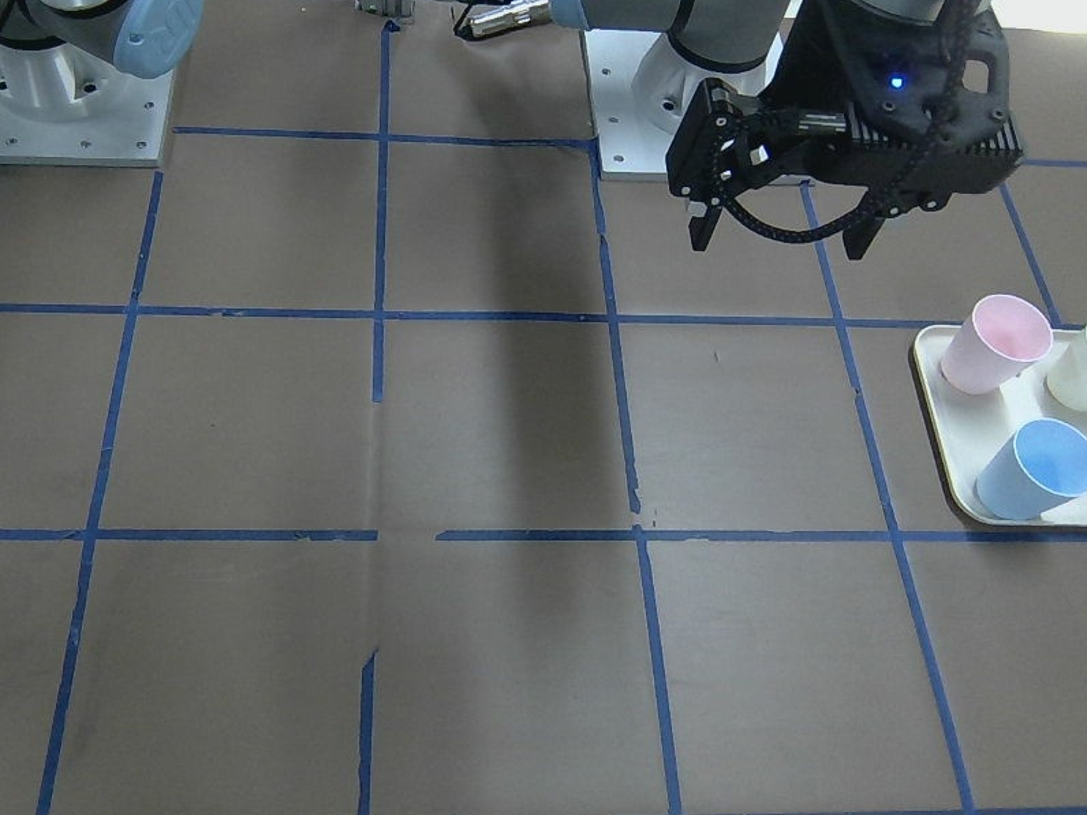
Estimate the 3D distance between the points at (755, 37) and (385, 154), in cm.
41.4
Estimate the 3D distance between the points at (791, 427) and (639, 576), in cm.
22.6
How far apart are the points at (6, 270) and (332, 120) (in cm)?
39.2
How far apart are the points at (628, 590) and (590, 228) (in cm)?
40.8
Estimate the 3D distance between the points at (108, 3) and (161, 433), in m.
0.391
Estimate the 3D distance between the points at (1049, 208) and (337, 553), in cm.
89.6
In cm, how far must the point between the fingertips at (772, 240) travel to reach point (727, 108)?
11.6
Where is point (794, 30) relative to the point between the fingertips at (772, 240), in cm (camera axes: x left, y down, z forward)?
2.7, -8.2, -11.0
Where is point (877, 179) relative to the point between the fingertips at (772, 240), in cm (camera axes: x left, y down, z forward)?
1.3, 0.2, -16.7
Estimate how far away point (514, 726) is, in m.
0.774
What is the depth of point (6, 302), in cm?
95.2
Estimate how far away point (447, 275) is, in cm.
99.9
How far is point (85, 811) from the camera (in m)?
0.729
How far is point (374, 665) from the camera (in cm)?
79.6
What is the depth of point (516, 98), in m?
1.126
